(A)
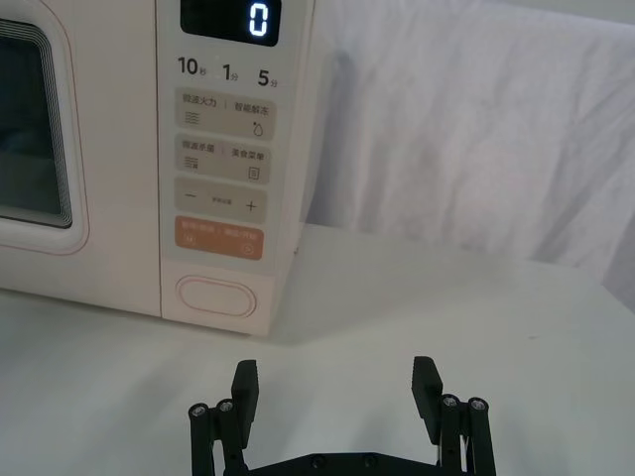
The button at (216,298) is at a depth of 27 centimetres.
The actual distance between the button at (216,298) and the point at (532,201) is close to 49 centimetres.
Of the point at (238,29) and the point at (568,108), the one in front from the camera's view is the point at (238,29).
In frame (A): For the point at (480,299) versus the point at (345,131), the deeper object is the point at (345,131).
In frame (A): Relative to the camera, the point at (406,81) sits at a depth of 52 centimetres.
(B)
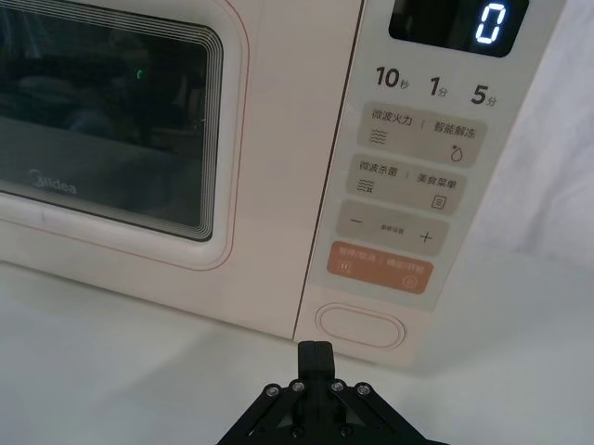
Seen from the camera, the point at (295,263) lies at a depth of 22 centimetres.
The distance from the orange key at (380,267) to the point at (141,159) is 16 centimetres.
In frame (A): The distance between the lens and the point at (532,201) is 57 centimetres.
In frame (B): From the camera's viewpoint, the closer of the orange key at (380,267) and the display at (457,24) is the display.
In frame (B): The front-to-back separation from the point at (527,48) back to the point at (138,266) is 10 centimetres.
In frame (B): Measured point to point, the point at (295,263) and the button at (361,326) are 6 centimetres apart.
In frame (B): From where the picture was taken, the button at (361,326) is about 23 centimetres away.
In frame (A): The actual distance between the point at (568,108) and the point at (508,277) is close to 25 centimetres.
